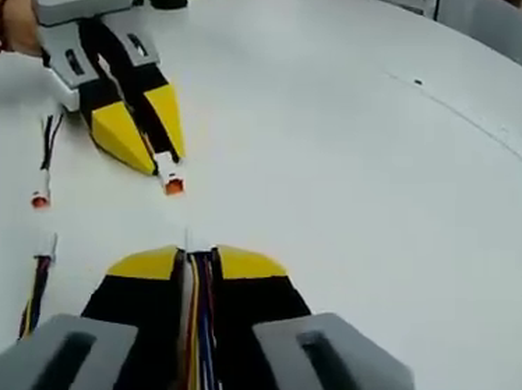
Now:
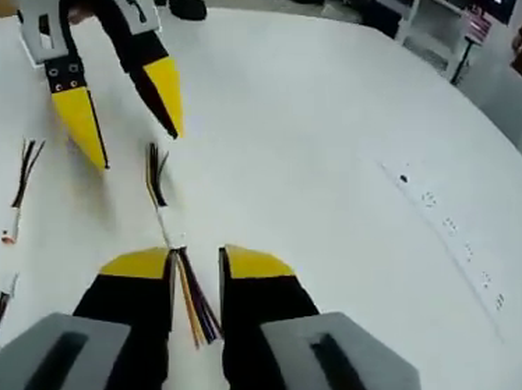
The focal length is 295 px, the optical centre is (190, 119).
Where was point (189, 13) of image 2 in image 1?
[170, 3]
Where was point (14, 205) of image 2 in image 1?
[43, 167]
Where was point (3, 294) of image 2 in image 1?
[42, 258]
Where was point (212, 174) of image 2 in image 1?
[240, 104]
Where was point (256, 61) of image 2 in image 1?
[245, 25]
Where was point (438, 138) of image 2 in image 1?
[434, 55]
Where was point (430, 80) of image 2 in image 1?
[410, 18]
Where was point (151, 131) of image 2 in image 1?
hidden
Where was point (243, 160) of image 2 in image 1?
[265, 89]
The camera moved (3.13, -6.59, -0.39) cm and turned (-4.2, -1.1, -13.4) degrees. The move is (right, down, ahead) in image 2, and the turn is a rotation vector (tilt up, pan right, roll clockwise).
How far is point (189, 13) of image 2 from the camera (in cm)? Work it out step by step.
Match in image 1: (170, 3)
Lens distortion: too large to triangulate
Depth by eye ≈ 51.7 cm
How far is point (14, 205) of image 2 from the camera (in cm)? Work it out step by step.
Match in image 1: (43, 167)
Lens distortion: too large to triangulate
Depth by eye ≈ 18.3 cm
